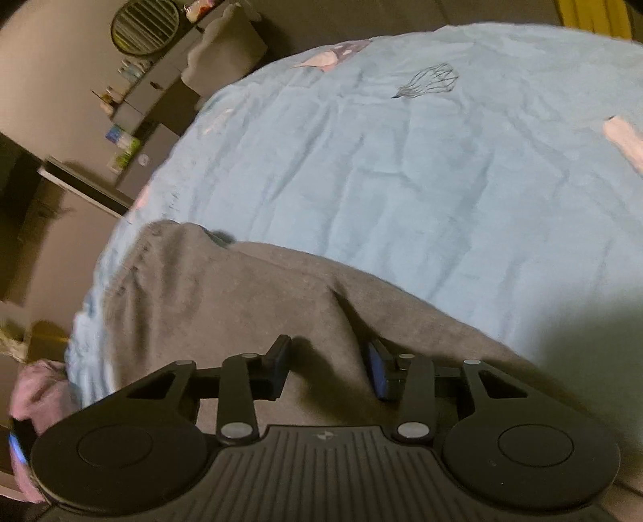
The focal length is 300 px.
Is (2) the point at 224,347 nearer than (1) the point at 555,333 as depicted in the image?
No

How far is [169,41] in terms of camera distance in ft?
3.873

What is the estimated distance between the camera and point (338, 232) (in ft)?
0.684

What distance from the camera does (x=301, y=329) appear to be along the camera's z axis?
0.150m

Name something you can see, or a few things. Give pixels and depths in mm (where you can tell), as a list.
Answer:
- round mirror [145,24]
- dresser [152,100]: 1119 mm
- pants [225,304]: 208 mm

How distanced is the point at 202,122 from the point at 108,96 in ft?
4.508

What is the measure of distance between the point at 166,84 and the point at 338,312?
1.577m

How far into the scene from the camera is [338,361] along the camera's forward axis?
129 mm

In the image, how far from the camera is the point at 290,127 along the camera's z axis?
0.305 m

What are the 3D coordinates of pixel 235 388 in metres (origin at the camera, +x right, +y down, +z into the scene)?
(-0.025, 0.031, 0.075)

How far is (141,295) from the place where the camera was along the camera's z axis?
0.266 meters

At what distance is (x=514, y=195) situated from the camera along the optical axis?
0.456 ft

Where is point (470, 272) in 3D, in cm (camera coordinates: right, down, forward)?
(7.5, -0.1, 14.4)

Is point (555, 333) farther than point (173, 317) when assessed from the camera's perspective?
No

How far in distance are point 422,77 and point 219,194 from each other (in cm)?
25.3

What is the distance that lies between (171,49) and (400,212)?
1.589m

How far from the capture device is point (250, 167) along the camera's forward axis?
0.315 m

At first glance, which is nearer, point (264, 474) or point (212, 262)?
point (264, 474)
